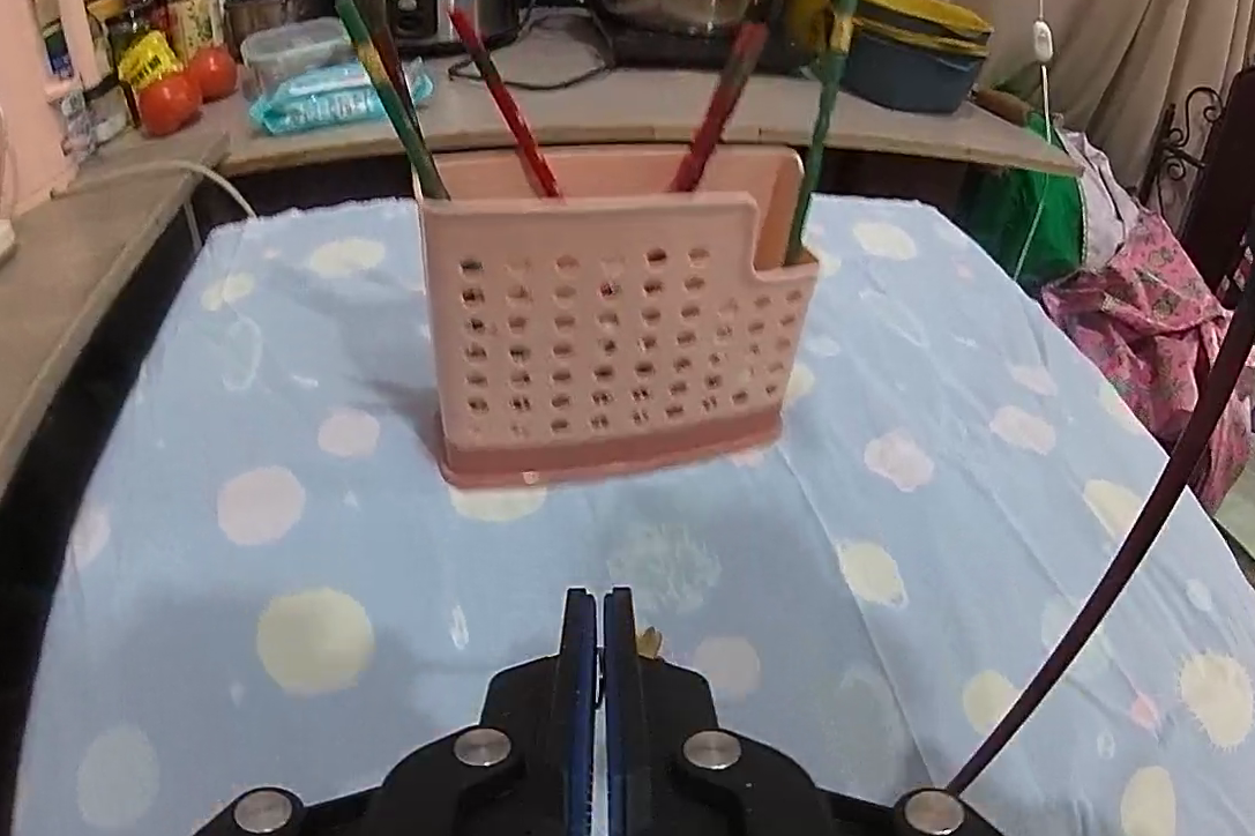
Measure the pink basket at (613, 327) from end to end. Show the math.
Actual size ≈ 16.1 cm
Edge pixels: (610, 147), (638, 470)
Size in pixels = √((638 - 610)² + (470 - 147)²) = 324 px
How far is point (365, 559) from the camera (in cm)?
31.4
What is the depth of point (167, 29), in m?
0.825
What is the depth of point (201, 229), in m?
0.641
